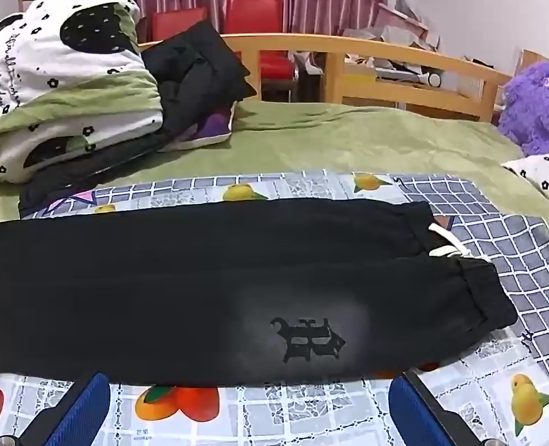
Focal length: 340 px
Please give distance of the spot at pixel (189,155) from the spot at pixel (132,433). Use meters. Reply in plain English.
The 3D distance between the spot at pixel (189,155) and the spot at pixel (132,433) comes to 0.634 m.
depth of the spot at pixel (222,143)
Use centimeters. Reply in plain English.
Measured from the camera, the spot at pixel (222,143) is 83.5 cm away.
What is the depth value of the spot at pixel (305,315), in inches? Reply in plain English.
The distance between the lens and the spot at pixel (305,315) is 13.8 in.
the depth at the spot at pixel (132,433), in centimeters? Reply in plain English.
The spot at pixel (132,433) appears at a camera distance of 24.9 cm.
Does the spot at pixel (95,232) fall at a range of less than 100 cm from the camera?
yep
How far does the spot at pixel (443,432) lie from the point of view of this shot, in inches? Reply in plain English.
In this image, the depth of the spot at pixel (443,432) is roughly 2.8 in.
